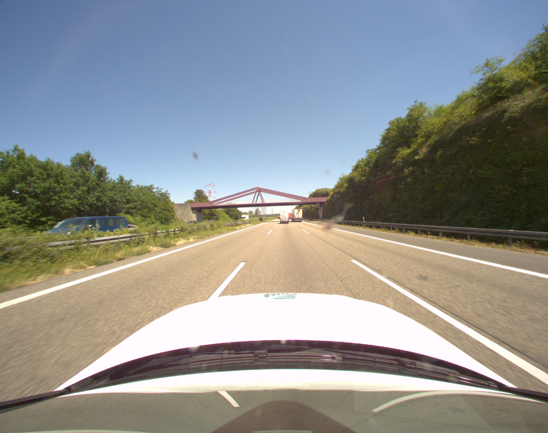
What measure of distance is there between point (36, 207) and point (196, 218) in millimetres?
43176

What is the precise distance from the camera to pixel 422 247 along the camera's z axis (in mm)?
9619

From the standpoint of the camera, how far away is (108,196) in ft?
115

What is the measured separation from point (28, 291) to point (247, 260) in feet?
17.1

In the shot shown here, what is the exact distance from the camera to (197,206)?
67701 mm

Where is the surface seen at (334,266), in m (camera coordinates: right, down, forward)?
(1.73, 1.53, 6.21)

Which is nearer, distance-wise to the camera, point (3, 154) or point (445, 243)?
point (445, 243)

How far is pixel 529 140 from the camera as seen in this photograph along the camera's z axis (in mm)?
11153

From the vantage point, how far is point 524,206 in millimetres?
10879

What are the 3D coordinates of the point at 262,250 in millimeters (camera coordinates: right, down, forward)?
(-709, 1620, 9712)

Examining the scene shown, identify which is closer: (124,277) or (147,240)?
(124,277)

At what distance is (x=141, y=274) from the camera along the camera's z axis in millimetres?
5721

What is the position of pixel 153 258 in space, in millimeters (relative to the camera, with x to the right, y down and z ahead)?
(-4841, 1670, 7999)

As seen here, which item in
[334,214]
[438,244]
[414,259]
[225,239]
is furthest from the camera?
[334,214]

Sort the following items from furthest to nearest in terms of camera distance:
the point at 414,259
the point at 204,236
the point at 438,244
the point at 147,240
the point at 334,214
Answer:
1. the point at 334,214
2. the point at 204,236
3. the point at 147,240
4. the point at 438,244
5. the point at 414,259

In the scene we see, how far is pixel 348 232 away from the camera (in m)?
19.2

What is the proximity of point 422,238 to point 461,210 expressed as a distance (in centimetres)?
504

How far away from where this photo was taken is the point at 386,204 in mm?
25714

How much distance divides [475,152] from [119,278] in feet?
68.0

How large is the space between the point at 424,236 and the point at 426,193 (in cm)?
627

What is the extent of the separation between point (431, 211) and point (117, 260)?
70.4 feet

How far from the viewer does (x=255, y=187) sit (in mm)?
67305

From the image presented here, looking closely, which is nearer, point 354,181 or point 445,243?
point 445,243
